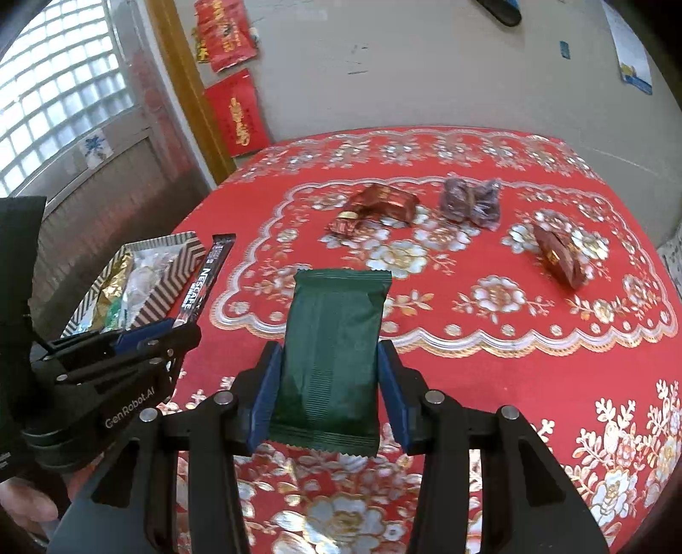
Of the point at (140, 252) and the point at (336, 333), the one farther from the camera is the point at (140, 252).
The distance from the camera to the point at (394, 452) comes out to 0.136 metres.
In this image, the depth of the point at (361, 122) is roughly 0.586 metres.
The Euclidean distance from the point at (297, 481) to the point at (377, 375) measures 0.104 metres.
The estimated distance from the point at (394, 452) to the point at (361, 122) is 0.683 metres.
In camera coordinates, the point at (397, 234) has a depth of 0.277 metres.
